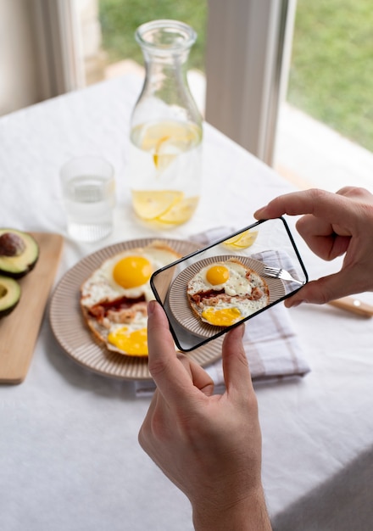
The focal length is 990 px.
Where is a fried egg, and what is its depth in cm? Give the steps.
Location: (123, 297)
Edges: (106, 346), (154, 242)
Size in the image = √((154 − 106)² + (346 − 242)²) = 115 px
Real size ≈ 13.8 cm
Distance = focal length × real size / size in the image = 990 × 13.8 / 115 = 118.8 cm
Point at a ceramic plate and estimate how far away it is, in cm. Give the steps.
Location: (81, 333)
Edges: (54, 293), (207, 364)
Size in the image = √((207 − 54)² + (364 − 293)²) = 169 px
Real size ≈ 19.8 cm
Distance = focal length × real size / size in the image = 990 × 19.8 / 169 = 116.0 cm
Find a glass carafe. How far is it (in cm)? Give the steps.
Location: (164, 129)
Edges: (164, 227), (166, 20)
Size in the image = √((166 − 164)² + (227 − 20)²) = 207 px
Real size ≈ 27.4 cm
Distance = focal length × real size / size in the image = 990 × 27.4 / 207 = 131.0 cm
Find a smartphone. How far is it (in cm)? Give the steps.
Location: (228, 282)
Edges: (167, 317), (294, 243)
Size in the image = √((294 − 167)² + (317 − 243)²) = 147 px
Real size ≈ 15.1 cm
Distance = focal length × real size / size in the image = 990 × 15.1 / 147 = 101.7 cm
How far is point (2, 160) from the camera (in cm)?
145.9
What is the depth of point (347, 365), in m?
1.145
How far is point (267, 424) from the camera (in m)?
1.081
